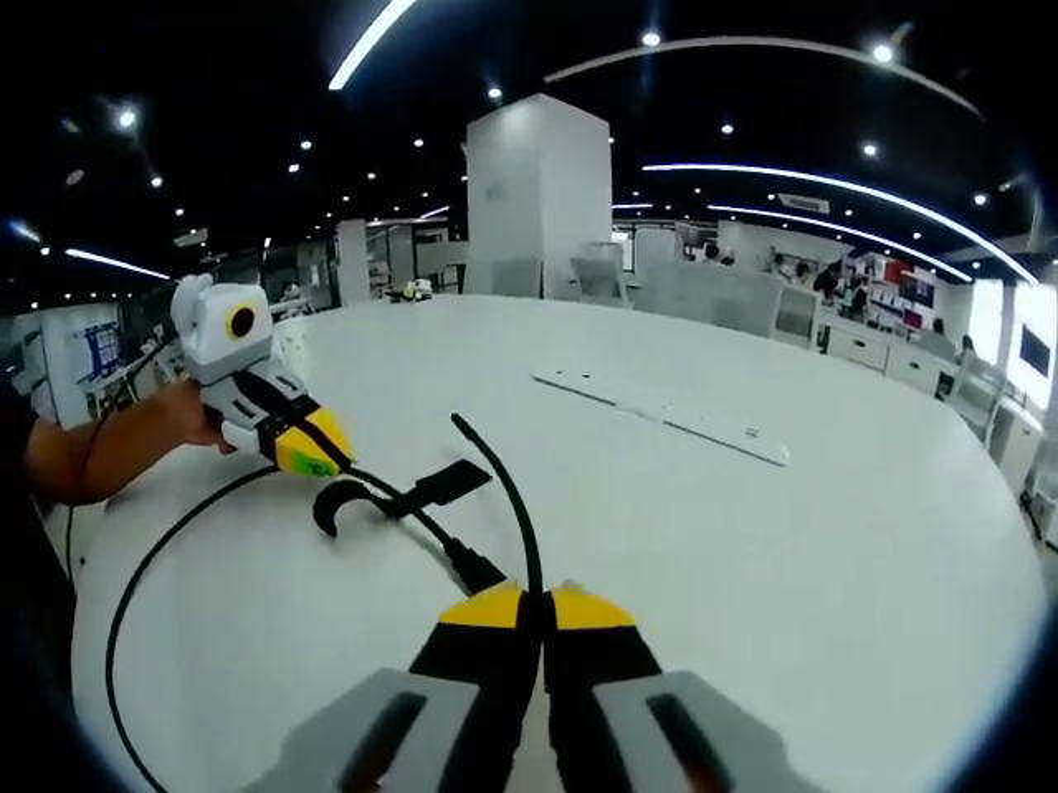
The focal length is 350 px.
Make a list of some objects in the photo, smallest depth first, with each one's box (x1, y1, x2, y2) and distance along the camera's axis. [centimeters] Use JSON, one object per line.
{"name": "black velcro strap", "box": [312, 479, 384, 539], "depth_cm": 16.7}
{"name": "black velcro strap", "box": [380, 459, 491, 519], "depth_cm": 23.3}
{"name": "white power strip", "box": [532, 368, 790, 468], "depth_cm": 34.8}
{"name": "office chair", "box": [636, 261, 784, 339], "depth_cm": 79.1}
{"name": "white pillar", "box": [466, 94, 613, 297], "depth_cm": 223.0}
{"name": "office chair", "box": [570, 258, 631, 307], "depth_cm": 242.2}
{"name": "office chair", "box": [493, 258, 542, 299], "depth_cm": 275.9}
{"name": "white pillar", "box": [336, 220, 372, 306], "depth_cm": 550.9}

